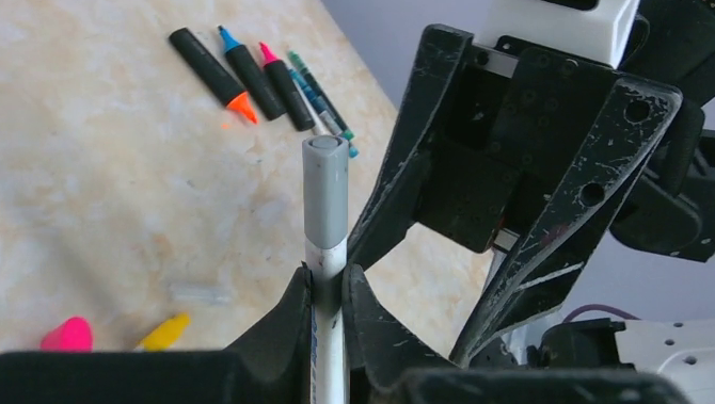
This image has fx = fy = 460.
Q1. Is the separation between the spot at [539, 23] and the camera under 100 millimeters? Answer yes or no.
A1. No.

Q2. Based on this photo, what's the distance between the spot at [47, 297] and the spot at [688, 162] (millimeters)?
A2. 349 millimeters.

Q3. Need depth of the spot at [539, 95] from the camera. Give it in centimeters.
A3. 19.4 centimeters.

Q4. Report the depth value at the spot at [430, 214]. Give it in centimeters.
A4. 24.1 centimeters.

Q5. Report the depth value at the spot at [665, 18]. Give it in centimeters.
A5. 22.5 centimeters.

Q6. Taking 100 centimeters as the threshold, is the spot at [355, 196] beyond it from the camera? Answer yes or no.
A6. No.

